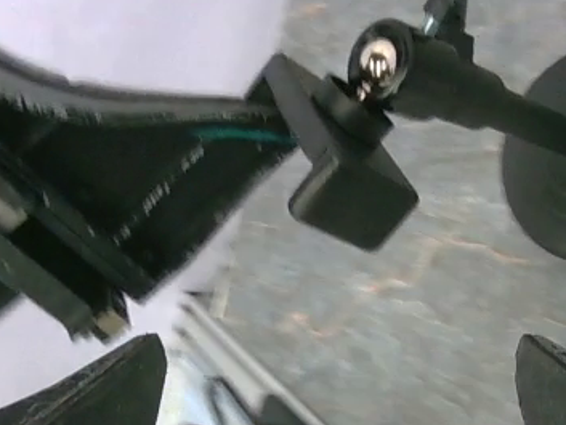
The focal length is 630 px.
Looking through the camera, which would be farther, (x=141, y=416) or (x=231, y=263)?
(x=231, y=263)

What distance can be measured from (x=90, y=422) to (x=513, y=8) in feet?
1.200

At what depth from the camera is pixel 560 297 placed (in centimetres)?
32.9

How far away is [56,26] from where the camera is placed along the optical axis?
1.991 feet

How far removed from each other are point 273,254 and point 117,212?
380mm

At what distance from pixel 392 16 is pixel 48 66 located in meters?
0.324

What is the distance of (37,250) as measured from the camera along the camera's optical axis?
0.667ft

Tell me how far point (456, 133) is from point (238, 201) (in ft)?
0.750

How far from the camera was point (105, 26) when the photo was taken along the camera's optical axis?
62.5 cm

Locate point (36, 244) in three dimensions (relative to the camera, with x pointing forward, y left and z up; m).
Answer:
(0.203, 0.076, -0.010)

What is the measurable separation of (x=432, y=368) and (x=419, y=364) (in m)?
0.011

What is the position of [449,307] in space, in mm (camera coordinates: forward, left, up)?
(397, -109, -62)

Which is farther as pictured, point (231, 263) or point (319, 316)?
point (231, 263)

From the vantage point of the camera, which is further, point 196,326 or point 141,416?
point 196,326

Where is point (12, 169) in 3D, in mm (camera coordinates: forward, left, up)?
(190, 77, 12)

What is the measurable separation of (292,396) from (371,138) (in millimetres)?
386

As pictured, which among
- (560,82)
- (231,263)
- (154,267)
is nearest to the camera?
(154,267)

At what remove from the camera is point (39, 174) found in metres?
0.198

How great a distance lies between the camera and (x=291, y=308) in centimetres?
55.4

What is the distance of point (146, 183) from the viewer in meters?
0.217

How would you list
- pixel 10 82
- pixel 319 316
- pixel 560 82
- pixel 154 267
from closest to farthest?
pixel 10 82 → pixel 154 267 → pixel 560 82 → pixel 319 316

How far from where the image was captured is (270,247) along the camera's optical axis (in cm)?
59.6

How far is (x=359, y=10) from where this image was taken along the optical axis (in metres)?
0.521
